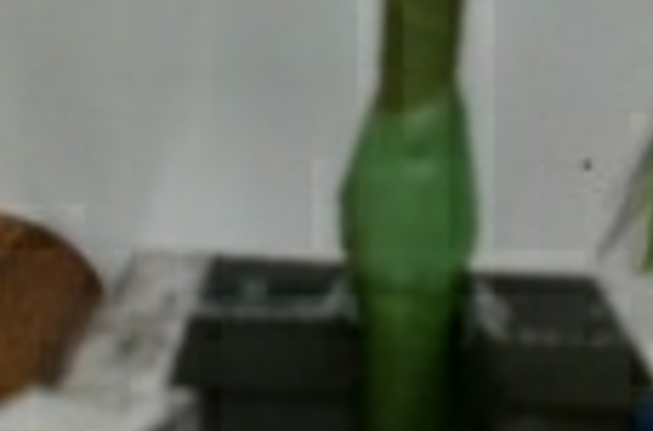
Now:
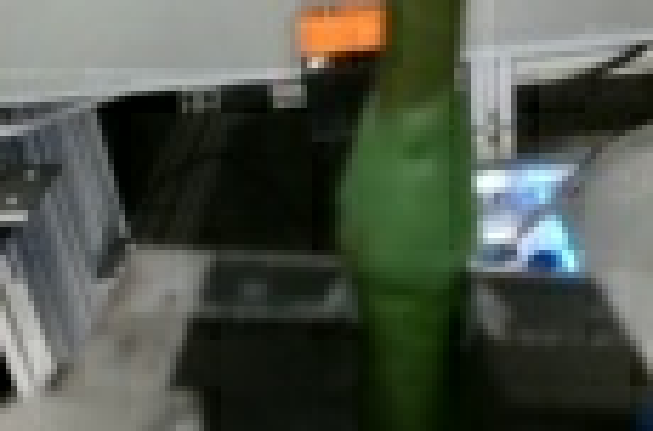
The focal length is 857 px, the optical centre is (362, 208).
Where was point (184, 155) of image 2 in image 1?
out of view
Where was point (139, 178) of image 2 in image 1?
out of view
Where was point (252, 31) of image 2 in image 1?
out of view
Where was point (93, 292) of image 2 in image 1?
out of view
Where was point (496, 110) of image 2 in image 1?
out of view
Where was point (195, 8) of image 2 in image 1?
out of view
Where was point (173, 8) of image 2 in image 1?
out of view
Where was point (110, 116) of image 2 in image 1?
out of view
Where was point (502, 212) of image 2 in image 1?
out of view
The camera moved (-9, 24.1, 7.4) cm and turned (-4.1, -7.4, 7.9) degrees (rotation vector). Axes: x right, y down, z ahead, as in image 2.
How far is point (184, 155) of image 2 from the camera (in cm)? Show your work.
In image 1: out of view, so can't triangulate
Estimated depth ≈ 100.7 cm
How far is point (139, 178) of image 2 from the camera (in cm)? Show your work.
In image 1: out of view, so can't triangulate
Estimated depth ≈ 104.6 cm
